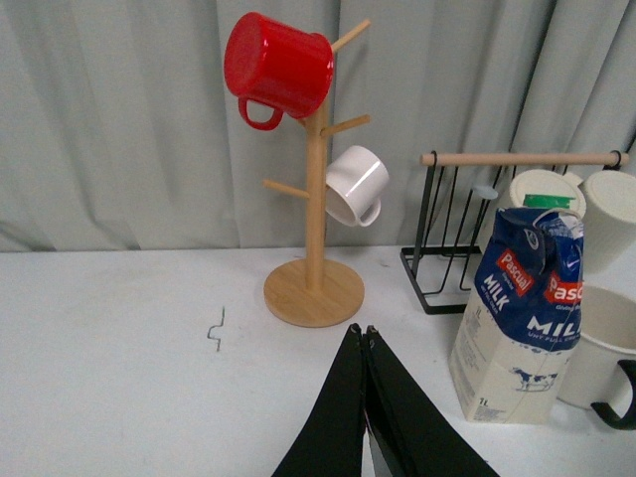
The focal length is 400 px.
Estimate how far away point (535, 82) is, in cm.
46.6
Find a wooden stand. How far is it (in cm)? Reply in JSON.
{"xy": [314, 292], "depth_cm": 48.7}
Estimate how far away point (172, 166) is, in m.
0.489
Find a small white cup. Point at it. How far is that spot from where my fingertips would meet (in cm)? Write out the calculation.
Where the fingertips would meet: at (352, 328), depth ≈ 10.2 cm
Small white cup: at (594, 378), depth ≈ 34.3 cm
Forward = object depth - fingertip depth = 34.3 - 10.2 = 24.1 cm
Right of the fingertips ≈ 23.3 cm
Down from the fingertips ≈ 9.5 cm
Total distance = √(forward² + right² + down²) = √(24.1² + 23.3² + 9.5²) = 34.8 cm
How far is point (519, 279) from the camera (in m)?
0.293
